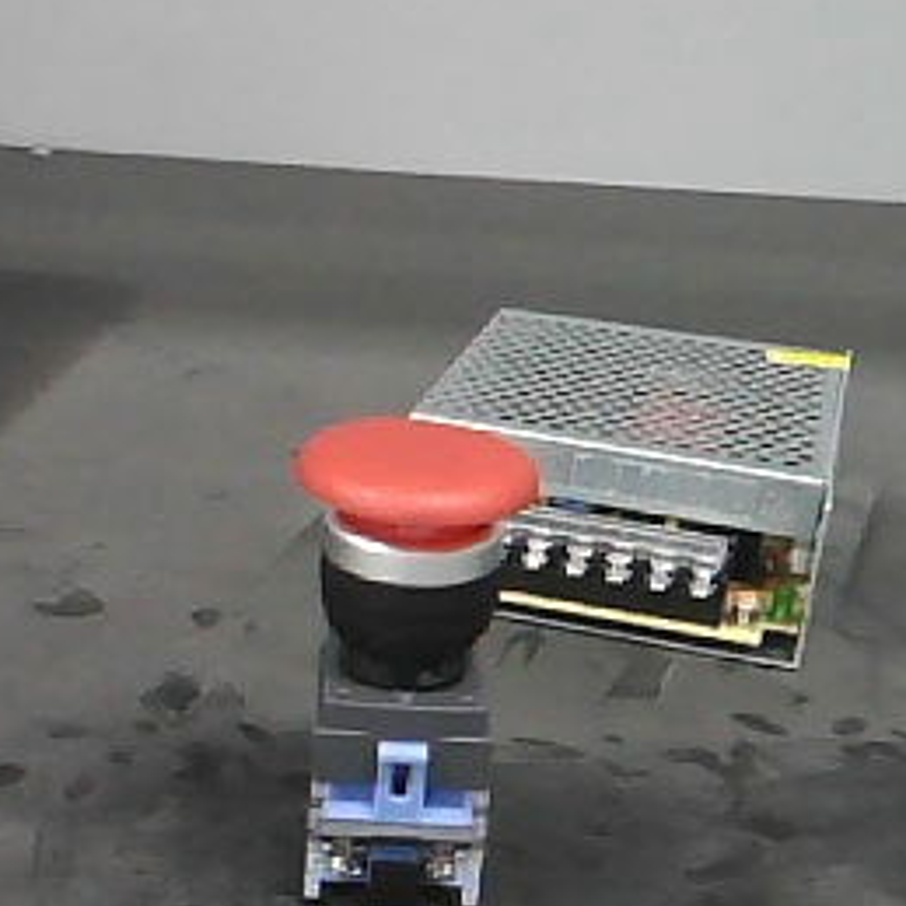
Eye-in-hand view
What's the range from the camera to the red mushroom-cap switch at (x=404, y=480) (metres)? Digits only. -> 0.264
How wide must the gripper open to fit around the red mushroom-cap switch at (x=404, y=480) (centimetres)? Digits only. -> 3.7
